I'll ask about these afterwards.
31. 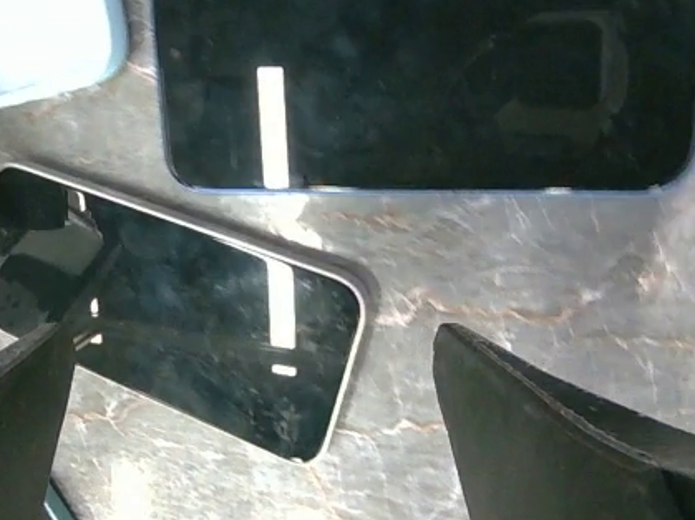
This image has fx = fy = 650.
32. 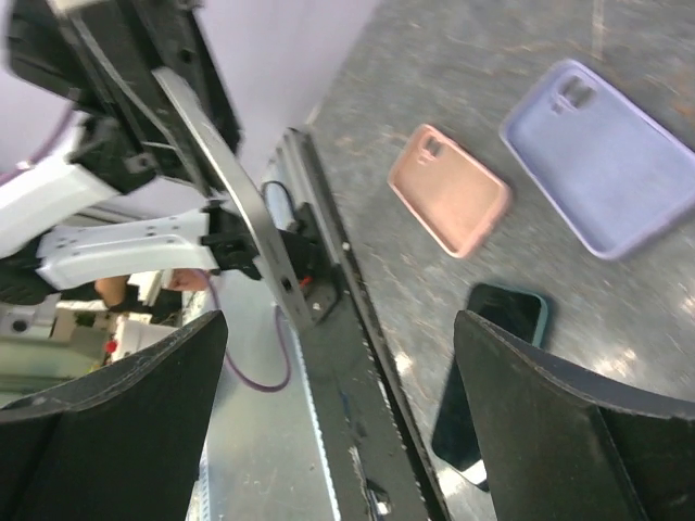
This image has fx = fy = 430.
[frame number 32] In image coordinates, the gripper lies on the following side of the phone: left.
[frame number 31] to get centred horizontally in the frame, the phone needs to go right.
